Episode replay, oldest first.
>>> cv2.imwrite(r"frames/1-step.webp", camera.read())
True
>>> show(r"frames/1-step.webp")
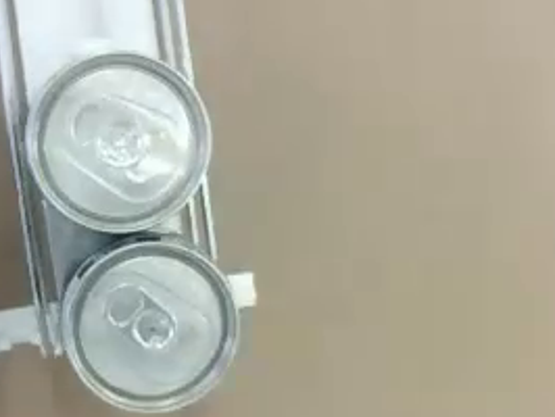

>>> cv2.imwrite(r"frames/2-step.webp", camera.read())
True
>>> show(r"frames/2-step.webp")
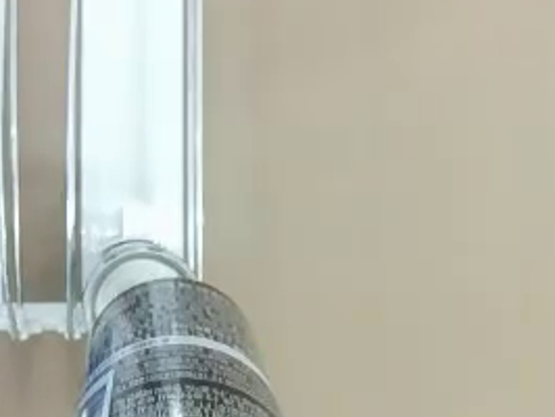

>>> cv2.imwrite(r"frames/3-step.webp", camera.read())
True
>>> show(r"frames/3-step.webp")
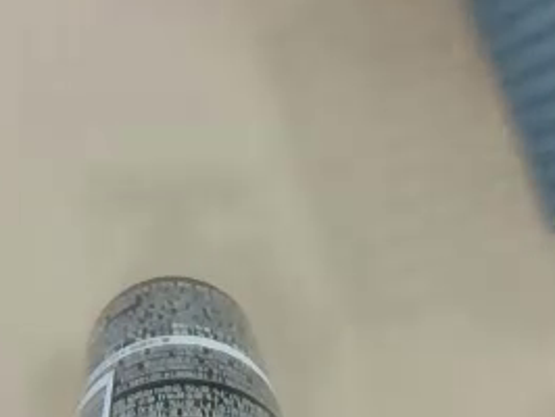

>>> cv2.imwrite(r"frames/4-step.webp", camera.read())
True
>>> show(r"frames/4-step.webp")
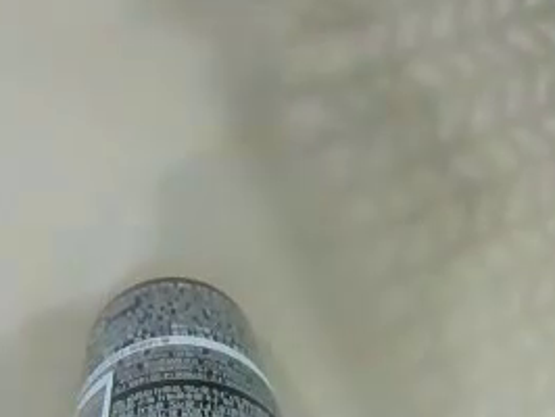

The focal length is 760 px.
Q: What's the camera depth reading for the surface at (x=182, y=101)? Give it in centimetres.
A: 25.2 centimetres
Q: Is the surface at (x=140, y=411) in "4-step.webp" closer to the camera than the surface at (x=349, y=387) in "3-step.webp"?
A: yep
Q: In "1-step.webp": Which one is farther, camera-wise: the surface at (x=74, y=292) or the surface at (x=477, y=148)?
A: the surface at (x=477, y=148)
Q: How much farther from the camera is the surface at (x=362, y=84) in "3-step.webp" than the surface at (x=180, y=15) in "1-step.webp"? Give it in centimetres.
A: 8.9 centimetres
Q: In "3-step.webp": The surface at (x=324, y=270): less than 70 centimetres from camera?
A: yep
